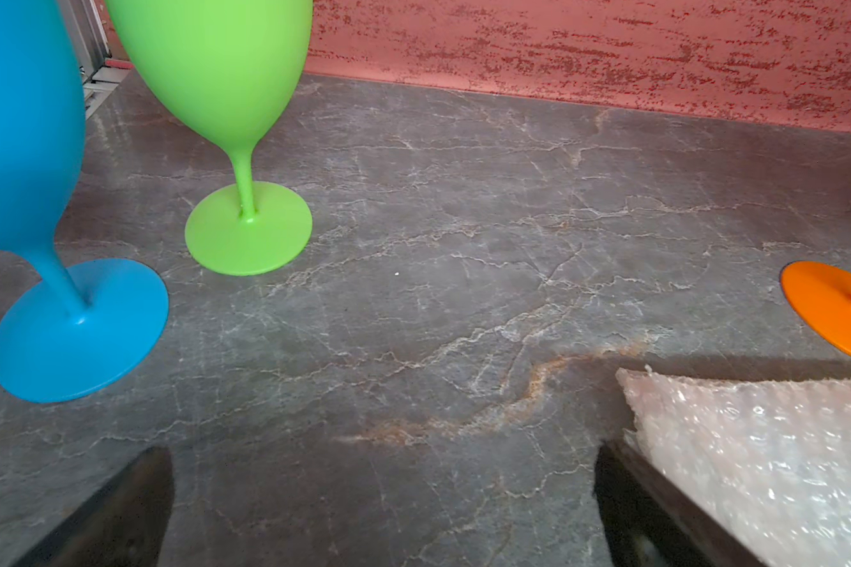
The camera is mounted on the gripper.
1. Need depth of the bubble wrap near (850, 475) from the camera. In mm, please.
The depth is 164mm.
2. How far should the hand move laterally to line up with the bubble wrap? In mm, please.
My estimate is 178mm right.
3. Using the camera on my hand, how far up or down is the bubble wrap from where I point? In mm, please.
Just 67mm down.
